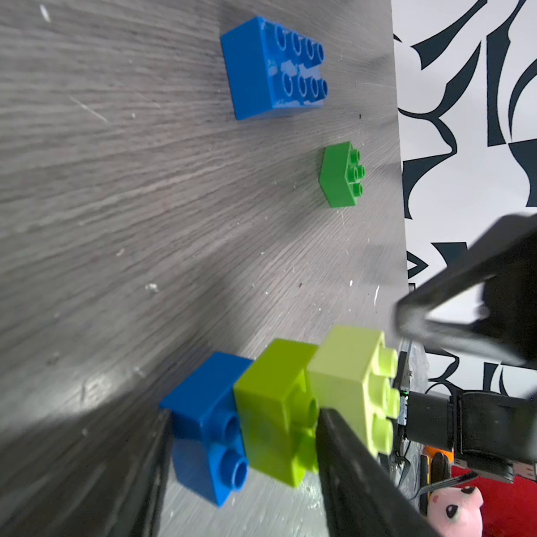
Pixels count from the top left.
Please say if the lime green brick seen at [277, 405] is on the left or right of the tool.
right
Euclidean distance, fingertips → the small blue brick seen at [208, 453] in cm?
1.8
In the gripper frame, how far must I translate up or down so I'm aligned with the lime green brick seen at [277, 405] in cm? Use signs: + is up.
+1.8
